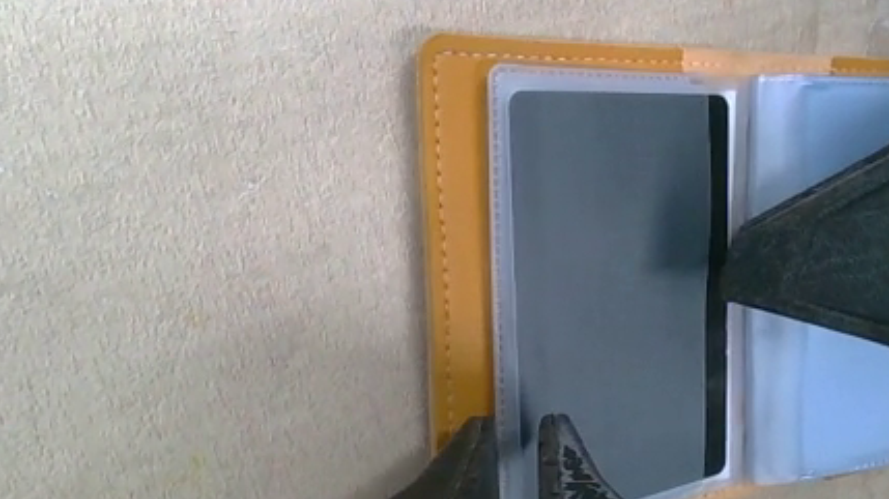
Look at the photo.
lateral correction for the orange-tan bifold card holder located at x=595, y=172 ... 1.5 centimeters right
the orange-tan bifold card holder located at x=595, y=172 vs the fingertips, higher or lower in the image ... higher
